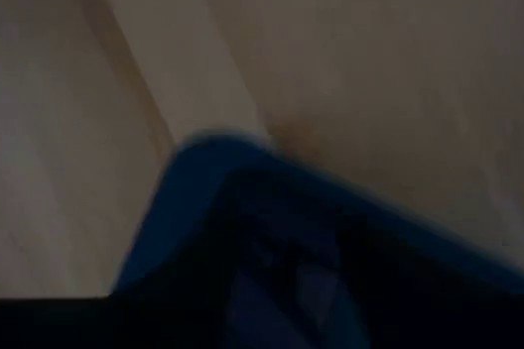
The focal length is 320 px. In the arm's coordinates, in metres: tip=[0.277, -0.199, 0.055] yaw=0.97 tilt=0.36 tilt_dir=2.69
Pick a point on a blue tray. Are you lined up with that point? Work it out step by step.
Blue tray: pixel (236, 199)
Going straight down, the gripper lands at: (284, 211)
Offset right in the image ≈ -0.025 m
Offset up in the image ≈ 0.006 m
Image right, in the arm's axes = (cos(yaw), sin(yaw)) = (cos(0.97), sin(0.97)) = (0.565, 0.825)
Image up, in the arm's axes = (-sin(yaw), cos(yaw)) = (-0.825, 0.565)
Move = offset right * image right + offset up * image up = -0.025 * (0.565, 0.825) + 0.006 * (-0.825, 0.565) = (-0.019, -0.017) m
Goal = tip + move = (0.277, -0.199) + (-0.019, -0.017) = (0.258, -0.216) m
Distance to move = sqrt((-0.019)^2 + (-0.017)^2) = 0.025 m
Lined up (within 0.02 m)? 0.025 >= 0.02, so no
